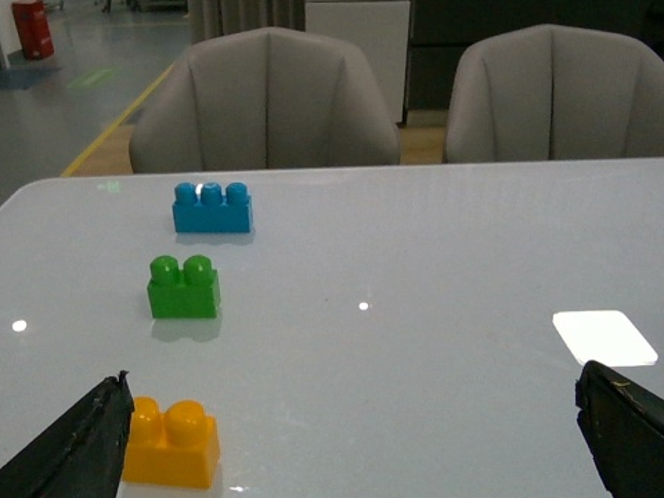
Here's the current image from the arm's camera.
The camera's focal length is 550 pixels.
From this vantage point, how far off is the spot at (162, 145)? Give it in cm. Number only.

94.6

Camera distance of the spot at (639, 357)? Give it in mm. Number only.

502

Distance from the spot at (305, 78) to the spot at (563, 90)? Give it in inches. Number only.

18.7

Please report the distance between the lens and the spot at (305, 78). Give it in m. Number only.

0.983

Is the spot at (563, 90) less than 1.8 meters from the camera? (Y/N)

Y.

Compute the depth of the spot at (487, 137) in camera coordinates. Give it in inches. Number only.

40.2

